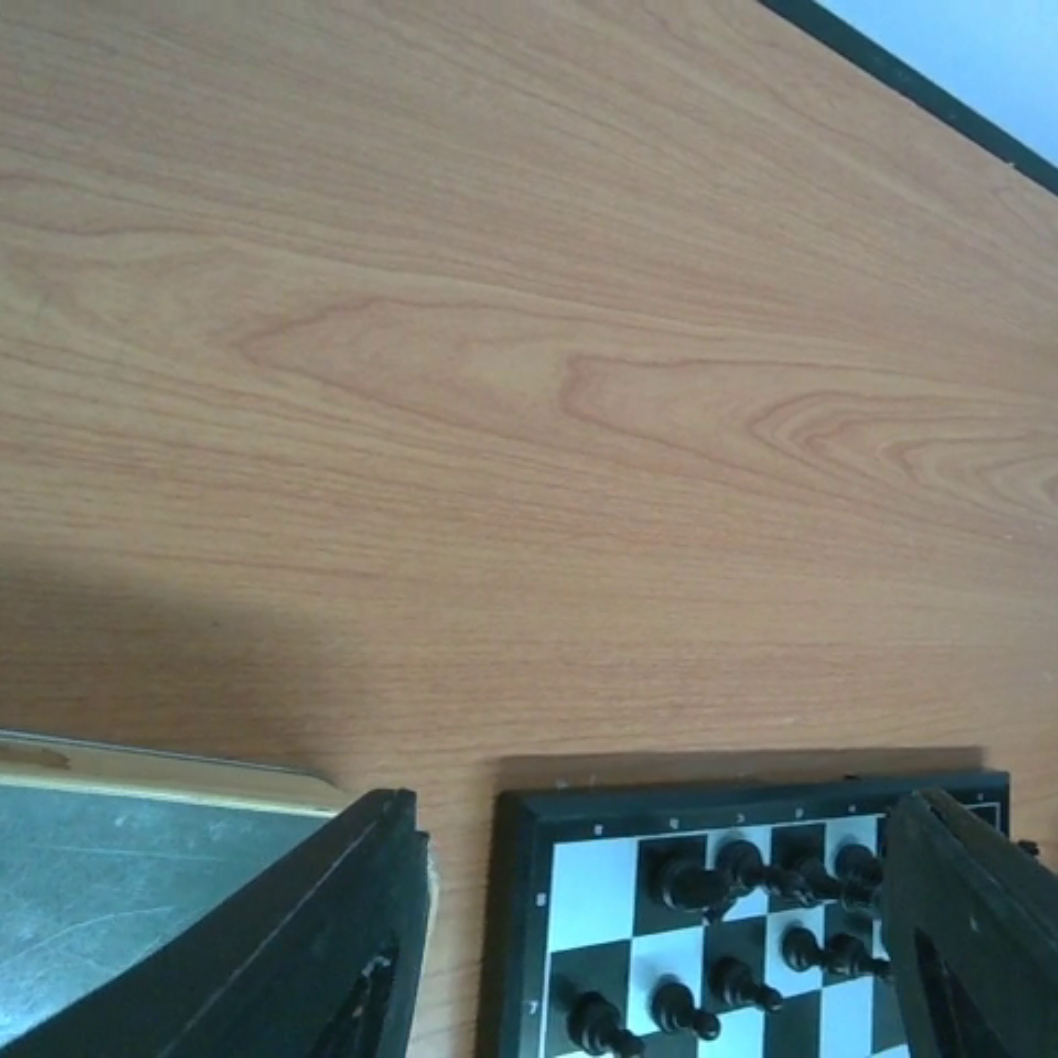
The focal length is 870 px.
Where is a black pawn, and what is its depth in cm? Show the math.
Location: (675, 1003)
Edges: (651, 1001), (715, 1017)
Apparent span = sqrt((715 - 651)**2 + (1017 - 1001)**2) = 66 px
Physical span ~ 2.2 cm
Depth = focal length * physical span / apparent span = 870 * 2.2 / 66 = 29.0 cm
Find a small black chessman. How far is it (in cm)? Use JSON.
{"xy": [668, 920], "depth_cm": 29.5}
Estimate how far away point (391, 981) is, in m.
0.09
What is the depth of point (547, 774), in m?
0.29
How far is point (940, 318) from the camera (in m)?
0.45
